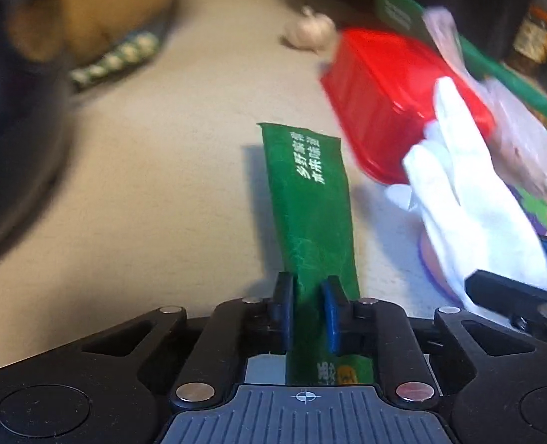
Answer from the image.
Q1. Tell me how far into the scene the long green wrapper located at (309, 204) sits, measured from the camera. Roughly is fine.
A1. 181 millimetres

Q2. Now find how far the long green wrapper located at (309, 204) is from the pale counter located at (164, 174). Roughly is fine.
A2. 117 millimetres

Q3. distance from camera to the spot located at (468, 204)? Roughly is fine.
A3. 161 millimetres

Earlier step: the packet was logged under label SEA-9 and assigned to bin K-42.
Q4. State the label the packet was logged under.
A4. SEA-9

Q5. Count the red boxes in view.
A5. There is one red box.

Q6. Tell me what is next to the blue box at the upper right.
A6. The box there is red, not blue.

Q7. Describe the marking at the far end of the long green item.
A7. It has white Chinese characters printed on it.

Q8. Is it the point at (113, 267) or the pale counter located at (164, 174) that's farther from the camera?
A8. the pale counter located at (164, 174)

